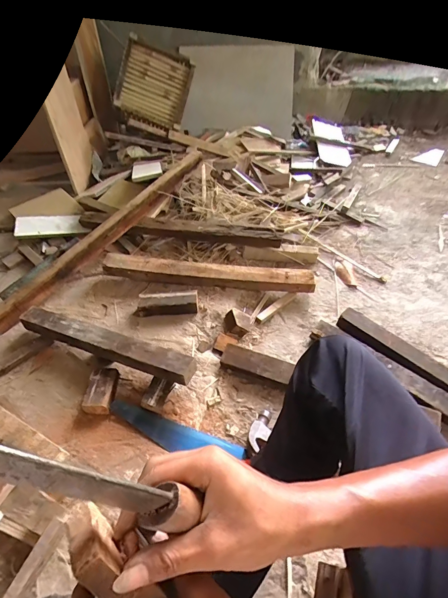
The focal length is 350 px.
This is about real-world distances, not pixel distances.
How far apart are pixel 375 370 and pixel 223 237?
2.618ft

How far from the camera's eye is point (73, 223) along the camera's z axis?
51.31 inches

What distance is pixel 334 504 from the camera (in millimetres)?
261

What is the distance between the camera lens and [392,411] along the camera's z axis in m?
0.495

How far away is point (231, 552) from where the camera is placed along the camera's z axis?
0.228 m

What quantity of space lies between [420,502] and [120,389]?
0.715 meters

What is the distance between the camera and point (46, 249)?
4.126 feet

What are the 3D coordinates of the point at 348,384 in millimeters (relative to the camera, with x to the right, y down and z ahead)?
(193, 132, 534)

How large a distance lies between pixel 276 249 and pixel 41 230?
0.858 metres

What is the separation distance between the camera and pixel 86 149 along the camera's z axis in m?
1.577

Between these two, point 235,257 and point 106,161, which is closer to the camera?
point 235,257

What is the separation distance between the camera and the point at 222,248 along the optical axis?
1.242m

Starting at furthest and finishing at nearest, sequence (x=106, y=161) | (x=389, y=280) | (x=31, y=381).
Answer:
(x=106, y=161) > (x=389, y=280) > (x=31, y=381)

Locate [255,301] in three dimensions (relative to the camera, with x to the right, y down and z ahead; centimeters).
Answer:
(10.0, 0.9, 109.6)

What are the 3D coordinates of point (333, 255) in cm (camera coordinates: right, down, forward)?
(39.8, -15.8, 125.6)

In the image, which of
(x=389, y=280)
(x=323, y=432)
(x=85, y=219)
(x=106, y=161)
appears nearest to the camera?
(x=323, y=432)

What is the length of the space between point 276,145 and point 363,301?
115.2 cm

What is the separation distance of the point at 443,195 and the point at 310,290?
0.989 metres

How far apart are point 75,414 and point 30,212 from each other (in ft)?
2.978

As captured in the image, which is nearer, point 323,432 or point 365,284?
point 323,432

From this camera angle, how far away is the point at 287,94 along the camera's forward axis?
5.869 feet

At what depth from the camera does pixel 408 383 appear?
856 mm

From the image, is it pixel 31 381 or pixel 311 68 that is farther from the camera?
pixel 311 68
